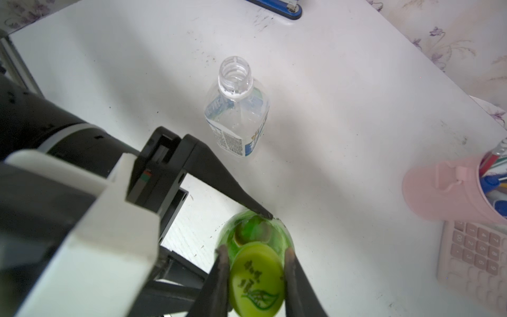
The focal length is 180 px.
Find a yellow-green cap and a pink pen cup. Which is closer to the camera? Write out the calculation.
Yellow-green cap: at (256, 279), depth ~ 8.4 cm
Pink pen cup: at (442, 192), depth ~ 27.3 cm
Depths: 8.4 < 27.3
Closer to the camera: yellow-green cap
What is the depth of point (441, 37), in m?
0.403
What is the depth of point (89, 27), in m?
0.381
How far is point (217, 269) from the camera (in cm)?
7.7
